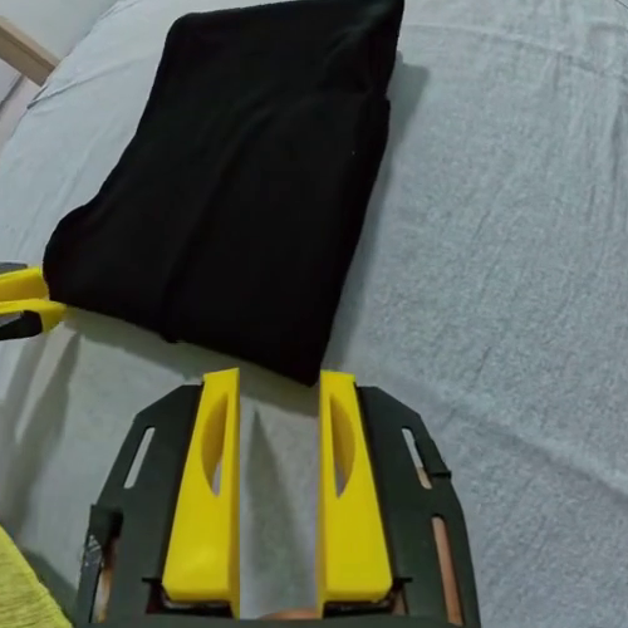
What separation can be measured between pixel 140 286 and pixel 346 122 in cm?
20.1

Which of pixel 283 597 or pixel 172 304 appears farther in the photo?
pixel 172 304

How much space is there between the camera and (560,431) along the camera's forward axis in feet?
0.540

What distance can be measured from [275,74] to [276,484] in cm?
33.8

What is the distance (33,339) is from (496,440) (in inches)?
17.33

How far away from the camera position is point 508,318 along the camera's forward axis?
19.2 cm

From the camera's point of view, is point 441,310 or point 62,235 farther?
point 62,235

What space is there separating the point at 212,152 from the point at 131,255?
0.109 metres

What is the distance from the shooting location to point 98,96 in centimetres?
43.7

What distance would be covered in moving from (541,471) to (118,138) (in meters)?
0.514

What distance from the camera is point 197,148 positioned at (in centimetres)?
28.3

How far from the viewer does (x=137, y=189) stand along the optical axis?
0.930ft

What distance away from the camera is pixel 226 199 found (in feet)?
0.848

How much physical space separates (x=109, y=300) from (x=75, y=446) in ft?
0.444

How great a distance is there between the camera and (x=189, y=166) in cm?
27.9

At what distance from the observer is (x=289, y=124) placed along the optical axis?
0.863ft

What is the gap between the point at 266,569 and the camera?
0.592ft

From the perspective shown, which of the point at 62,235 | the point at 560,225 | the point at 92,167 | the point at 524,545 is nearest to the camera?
the point at 524,545

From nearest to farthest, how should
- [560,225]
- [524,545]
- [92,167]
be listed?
1. [524,545]
2. [560,225]
3. [92,167]

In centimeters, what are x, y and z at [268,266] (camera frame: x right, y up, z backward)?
(-3.0, 3.2, -23.3)

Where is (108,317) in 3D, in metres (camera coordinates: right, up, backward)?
(-0.181, 0.004, -0.279)

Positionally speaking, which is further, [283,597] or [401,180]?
[401,180]

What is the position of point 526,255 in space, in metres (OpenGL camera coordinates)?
(0.132, 0.041, -0.200)
